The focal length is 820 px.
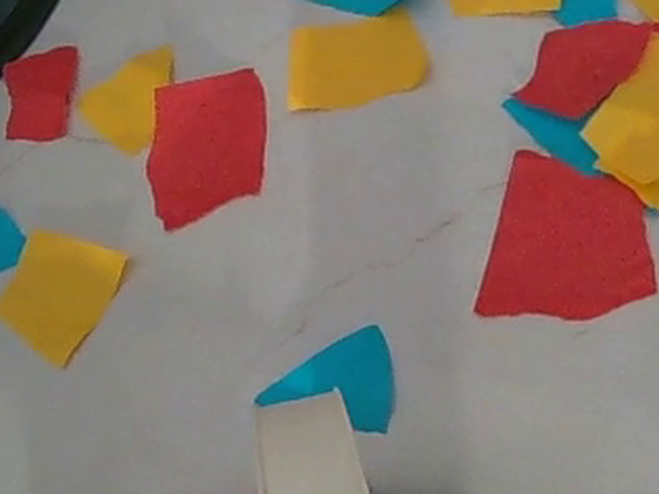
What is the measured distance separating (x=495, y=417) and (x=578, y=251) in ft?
0.202

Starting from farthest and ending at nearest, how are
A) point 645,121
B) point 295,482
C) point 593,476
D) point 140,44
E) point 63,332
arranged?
point 140,44, point 63,332, point 645,121, point 593,476, point 295,482

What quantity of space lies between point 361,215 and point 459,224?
36 mm

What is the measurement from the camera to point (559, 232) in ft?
0.890

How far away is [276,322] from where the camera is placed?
29.2 centimetres

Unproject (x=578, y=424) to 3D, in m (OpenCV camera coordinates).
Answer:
(0.076, 0.054, 0.244)

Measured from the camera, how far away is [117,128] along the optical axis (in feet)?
1.162

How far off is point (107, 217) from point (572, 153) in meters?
0.184

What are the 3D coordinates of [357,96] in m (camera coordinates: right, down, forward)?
(0.011, -0.058, 0.321)

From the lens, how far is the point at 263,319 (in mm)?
294

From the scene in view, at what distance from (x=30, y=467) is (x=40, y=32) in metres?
0.207

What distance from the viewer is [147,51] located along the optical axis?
36.9 centimetres

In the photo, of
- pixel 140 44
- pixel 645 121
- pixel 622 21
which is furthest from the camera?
pixel 140 44

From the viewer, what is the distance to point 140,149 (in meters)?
0.345

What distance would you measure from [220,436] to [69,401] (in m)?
0.065

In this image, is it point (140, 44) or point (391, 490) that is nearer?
point (391, 490)

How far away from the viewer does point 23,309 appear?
33.1 centimetres

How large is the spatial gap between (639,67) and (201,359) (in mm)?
186

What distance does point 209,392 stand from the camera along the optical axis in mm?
289

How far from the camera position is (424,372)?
10.51 inches

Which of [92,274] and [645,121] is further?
[92,274]

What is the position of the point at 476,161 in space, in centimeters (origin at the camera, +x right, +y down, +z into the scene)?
(5.3, -3.0, 29.3)

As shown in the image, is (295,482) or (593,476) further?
(593,476)
